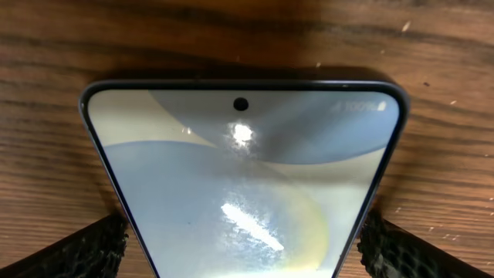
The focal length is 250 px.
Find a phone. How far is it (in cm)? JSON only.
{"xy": [245, 161], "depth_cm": 6.7}
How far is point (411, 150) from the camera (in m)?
0.073
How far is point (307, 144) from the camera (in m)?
0.063
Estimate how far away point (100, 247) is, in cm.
8.0
